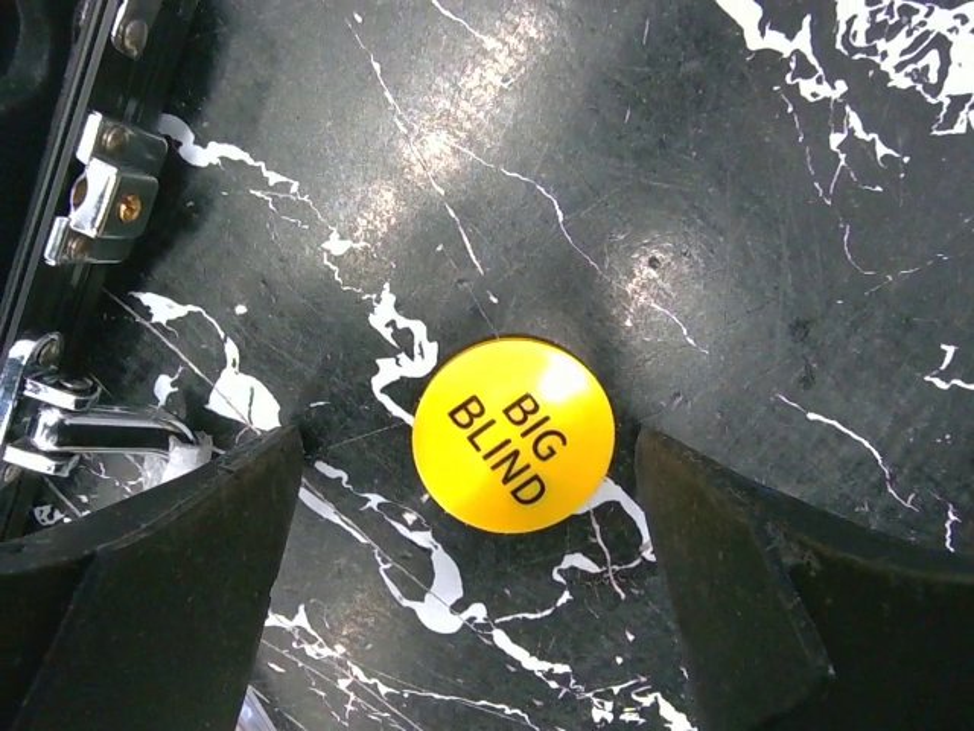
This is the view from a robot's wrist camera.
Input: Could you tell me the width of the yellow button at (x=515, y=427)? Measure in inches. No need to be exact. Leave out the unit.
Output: 2
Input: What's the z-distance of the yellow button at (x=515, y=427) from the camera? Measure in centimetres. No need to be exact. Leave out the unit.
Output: 15
